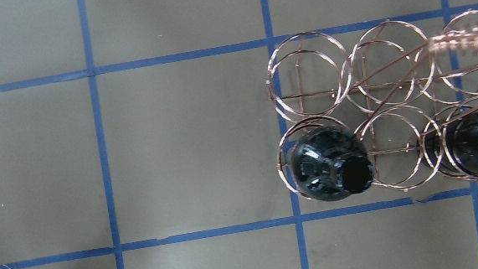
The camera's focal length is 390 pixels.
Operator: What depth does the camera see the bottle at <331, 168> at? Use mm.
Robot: ~283 mm
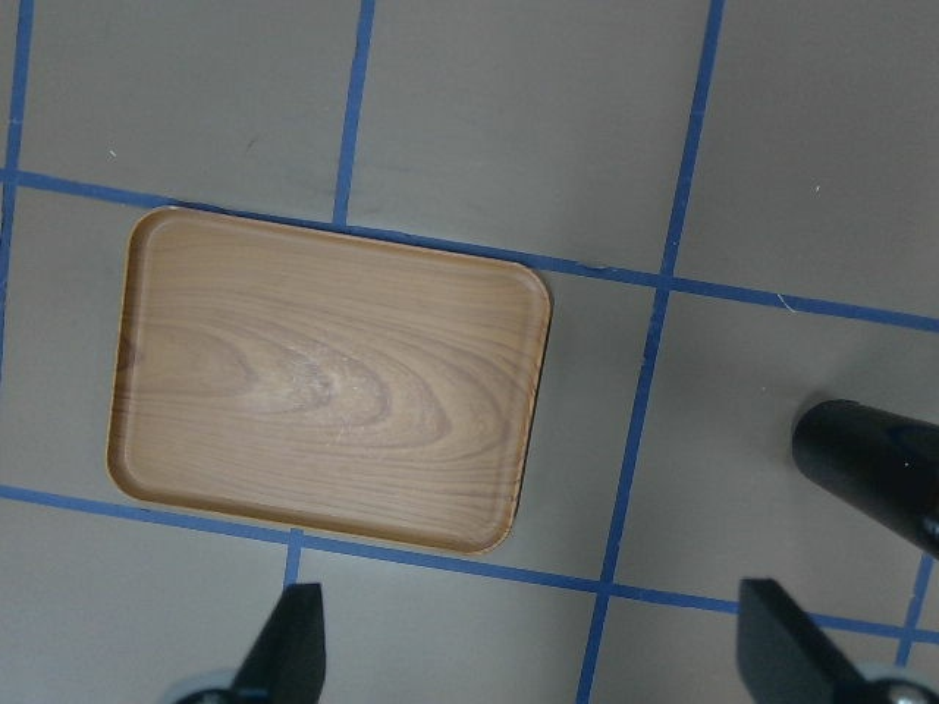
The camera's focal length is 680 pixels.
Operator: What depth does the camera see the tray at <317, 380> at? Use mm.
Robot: ~511 mm
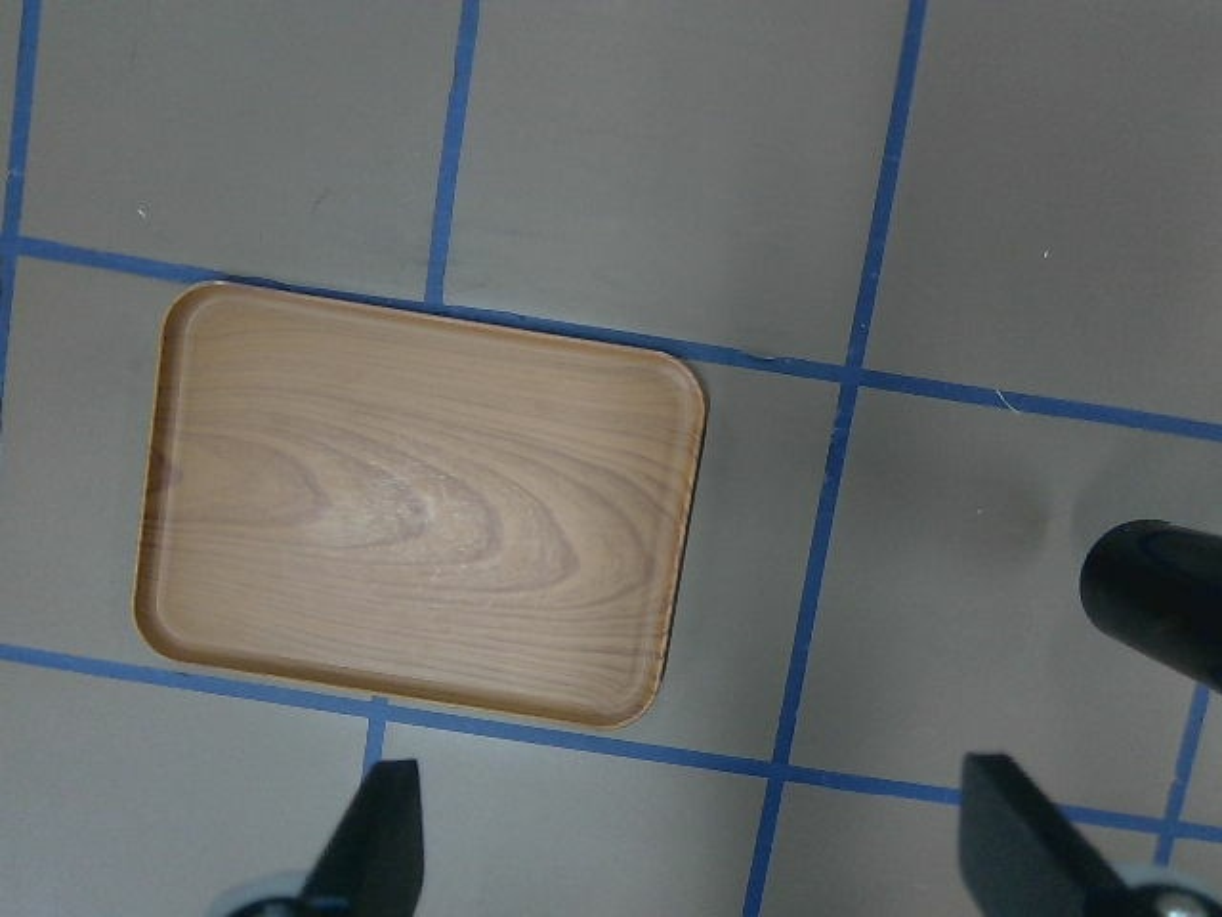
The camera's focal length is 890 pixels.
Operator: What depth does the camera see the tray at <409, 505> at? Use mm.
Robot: ~516 mm
